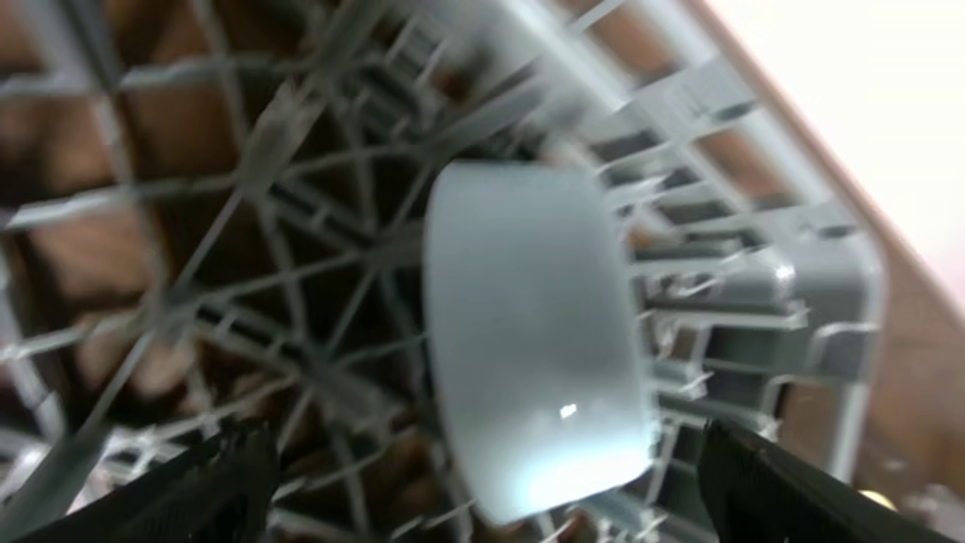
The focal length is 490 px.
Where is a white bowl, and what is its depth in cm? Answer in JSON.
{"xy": [540, 364], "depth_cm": 12.3}
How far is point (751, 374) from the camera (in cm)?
26.6
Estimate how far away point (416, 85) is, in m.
0.214
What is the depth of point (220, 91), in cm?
18.0
